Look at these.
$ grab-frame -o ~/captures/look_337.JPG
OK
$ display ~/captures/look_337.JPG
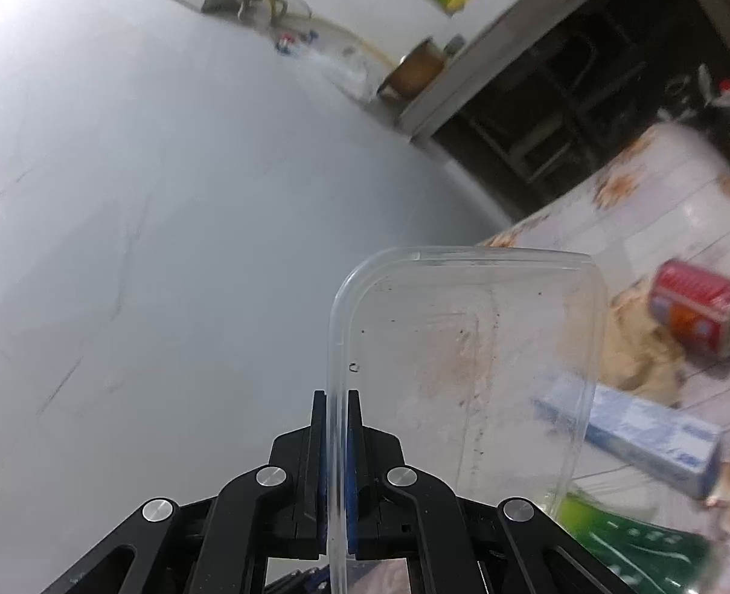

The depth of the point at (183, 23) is 73.0 centimeters.
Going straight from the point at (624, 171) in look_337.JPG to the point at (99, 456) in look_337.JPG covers 84.1 centimeters.
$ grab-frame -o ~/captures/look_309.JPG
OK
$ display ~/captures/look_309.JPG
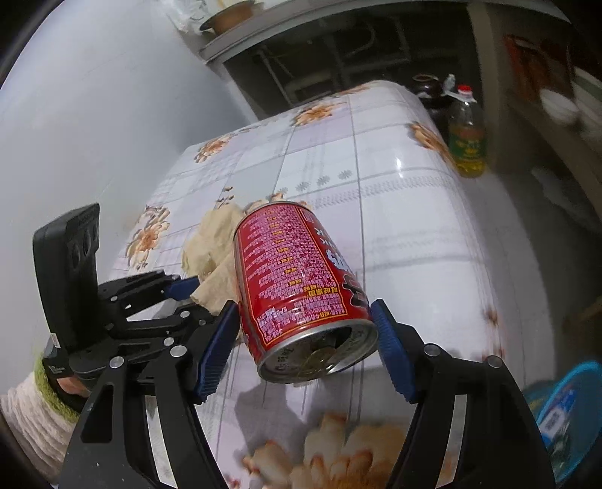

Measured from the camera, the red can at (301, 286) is 8.9 centimeters away.
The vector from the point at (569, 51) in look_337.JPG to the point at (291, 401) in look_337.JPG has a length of 129.9 centimeters.
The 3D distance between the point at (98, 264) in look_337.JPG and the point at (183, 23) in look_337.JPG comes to 79.4 centimeters.
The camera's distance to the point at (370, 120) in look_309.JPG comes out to 27.3 centimeters.
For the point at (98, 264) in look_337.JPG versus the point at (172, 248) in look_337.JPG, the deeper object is the point at (172, 248) in look_337.JPG.
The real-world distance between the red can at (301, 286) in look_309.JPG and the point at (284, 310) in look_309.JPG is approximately 1.2 centimeters.
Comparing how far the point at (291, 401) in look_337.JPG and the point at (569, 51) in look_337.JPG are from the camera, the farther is the point at (569, 51) in look_337.JPG.
